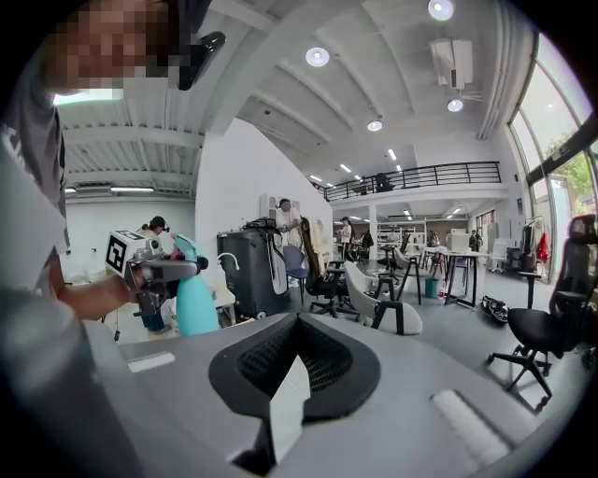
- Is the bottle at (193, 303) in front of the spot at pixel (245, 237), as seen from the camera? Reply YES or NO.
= YES.
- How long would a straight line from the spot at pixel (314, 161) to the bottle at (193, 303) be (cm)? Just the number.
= 875.8
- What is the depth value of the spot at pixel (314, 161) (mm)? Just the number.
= 7515
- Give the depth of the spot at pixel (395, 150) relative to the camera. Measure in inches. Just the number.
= 225.2
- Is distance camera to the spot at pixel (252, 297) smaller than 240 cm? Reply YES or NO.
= YES.
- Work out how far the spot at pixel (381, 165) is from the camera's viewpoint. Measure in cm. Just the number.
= 729.6
